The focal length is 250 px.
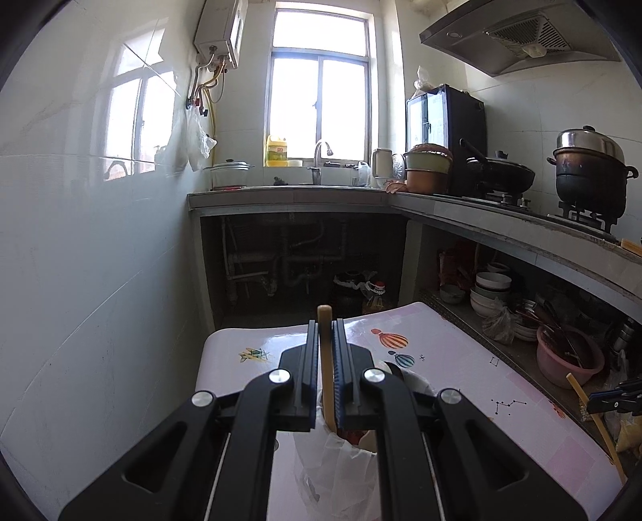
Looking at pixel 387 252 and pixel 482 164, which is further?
pixel 387 252

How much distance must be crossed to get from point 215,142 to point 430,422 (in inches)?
46.75

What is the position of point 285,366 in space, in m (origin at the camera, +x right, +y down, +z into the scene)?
(-0.014, 0.036, 0.088)

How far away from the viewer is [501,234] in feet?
1.689

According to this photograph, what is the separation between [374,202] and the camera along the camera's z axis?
113.0cm

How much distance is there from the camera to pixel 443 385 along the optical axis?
1.224 feet

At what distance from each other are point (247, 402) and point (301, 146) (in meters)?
1.783

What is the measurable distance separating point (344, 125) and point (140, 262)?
165.6 cm

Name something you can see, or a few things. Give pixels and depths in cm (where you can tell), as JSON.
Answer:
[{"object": "pink basin", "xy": [562, 357]}, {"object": "wooden chopstick", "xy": [326, 361], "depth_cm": 12.0}, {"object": "tiled wall", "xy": [80, 281]}, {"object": "bag-lined metal utensil holder", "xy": [341, 457], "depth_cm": 12.7}]

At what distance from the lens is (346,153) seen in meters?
1.682

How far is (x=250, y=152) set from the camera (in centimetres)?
142.8

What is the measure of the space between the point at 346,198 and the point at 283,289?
76.3cm

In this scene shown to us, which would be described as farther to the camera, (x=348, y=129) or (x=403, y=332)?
(x=348, y=129)

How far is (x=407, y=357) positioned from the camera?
0.458 m

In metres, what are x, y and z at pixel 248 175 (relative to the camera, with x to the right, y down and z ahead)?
(-0.472, -0.618, 1.478)

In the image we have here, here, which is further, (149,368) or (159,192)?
(159,192)

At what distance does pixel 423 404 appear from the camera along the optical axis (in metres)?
0.069

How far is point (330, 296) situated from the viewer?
1427mm
